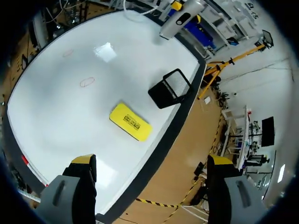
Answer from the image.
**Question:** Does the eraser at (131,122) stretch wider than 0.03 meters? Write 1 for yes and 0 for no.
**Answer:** 1

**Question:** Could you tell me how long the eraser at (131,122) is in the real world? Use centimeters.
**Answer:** Roughly 11.3 centimeters.

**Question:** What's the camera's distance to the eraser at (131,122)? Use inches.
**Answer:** It's about 9.4 inches away.

